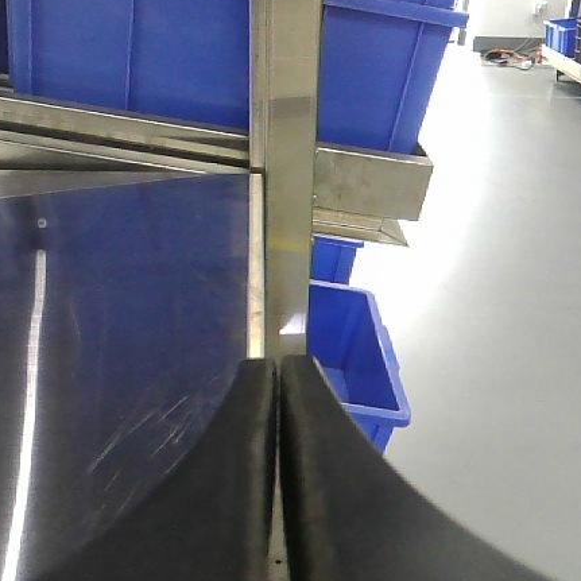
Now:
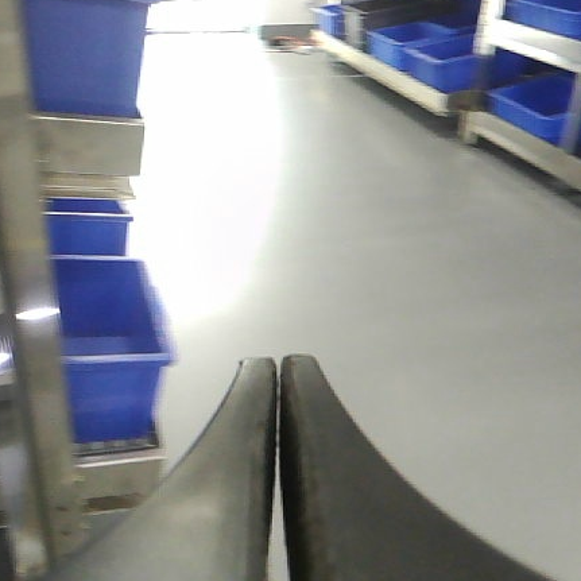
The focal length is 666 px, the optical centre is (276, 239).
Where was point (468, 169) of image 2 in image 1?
out of view
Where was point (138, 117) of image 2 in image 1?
[422, 155]
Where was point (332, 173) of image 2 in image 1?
[555, 206]
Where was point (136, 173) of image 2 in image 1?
[412, 218]
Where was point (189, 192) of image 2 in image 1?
hidden
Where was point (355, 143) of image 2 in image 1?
out of view
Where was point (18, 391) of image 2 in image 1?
hidden
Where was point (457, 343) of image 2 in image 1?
out of view
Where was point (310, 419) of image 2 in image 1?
on the gripper
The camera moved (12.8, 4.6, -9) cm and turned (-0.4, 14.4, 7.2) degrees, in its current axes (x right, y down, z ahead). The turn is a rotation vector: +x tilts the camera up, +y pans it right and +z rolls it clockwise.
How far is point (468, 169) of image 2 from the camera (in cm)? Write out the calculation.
Match in image 1: out of view, so can't triangulate
Estimated depth ≈ 284.9 cm
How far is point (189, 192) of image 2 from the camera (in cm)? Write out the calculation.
Match in image 1: hidden, so can't triangulate
Estimated depth ≈ 258.2 cm
